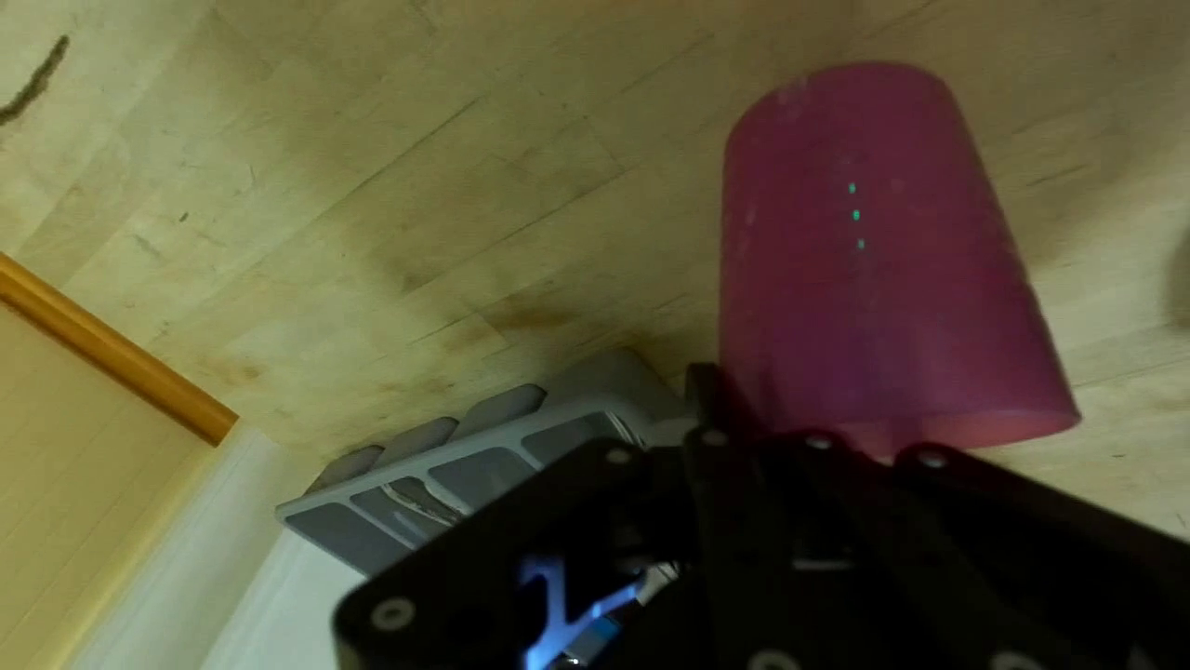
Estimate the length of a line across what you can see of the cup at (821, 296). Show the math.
True span ≈ 6.7 cm
Edges: (720, 335), (1007, 225)
Span in the image = √((1007 − 720)² + (335 − 225)²) = 307 px
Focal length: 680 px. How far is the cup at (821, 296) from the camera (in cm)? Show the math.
Distance = focal length × true span ÷ span in the image = 680 × 6.7 ÷ 307 = 14.8 cm
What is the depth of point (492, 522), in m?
0.10
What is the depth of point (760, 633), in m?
0.07
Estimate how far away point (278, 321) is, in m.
0.33
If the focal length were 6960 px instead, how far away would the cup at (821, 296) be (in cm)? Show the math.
Distance = focal length × true span ÷ span in the image = 6960 × 6.7 ÷ 307 = 151.9 cm
